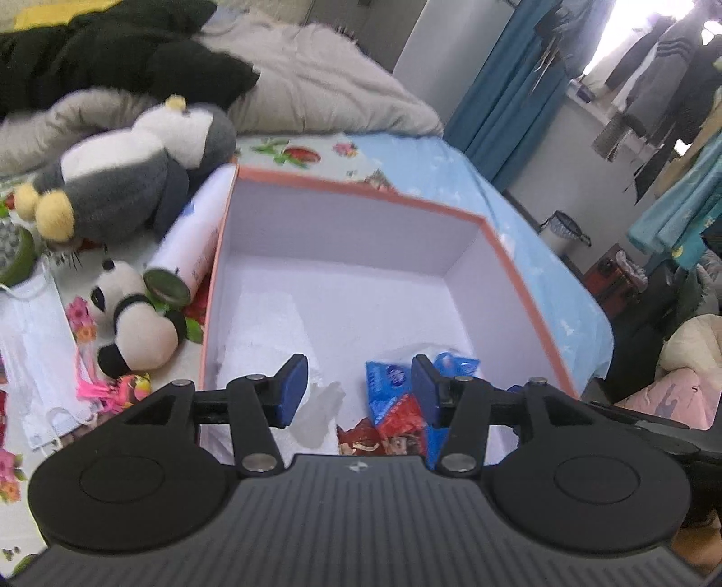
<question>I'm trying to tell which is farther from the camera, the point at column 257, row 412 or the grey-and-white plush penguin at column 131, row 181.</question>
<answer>the grey-and-white plush penguin at column 131, row 181</answer>
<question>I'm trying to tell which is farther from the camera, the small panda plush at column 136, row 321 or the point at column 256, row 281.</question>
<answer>the point at column 256, row 281</answer>
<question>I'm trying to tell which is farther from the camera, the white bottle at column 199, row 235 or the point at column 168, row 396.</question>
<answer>the white bottle at column 199, row 235</answer>
